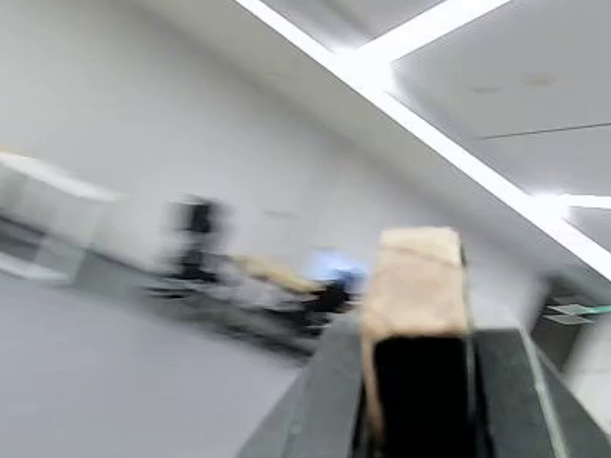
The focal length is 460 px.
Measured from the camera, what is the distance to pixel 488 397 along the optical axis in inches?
2.28

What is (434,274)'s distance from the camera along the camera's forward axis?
2.73 inches

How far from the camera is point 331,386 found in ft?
0.215

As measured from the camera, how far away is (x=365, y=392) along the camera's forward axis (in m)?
0.064

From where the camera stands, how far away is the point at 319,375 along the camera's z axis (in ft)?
0.226

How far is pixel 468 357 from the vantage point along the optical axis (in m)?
0.058

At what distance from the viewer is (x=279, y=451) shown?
0.058 meters

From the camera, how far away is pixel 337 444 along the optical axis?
0.056 m
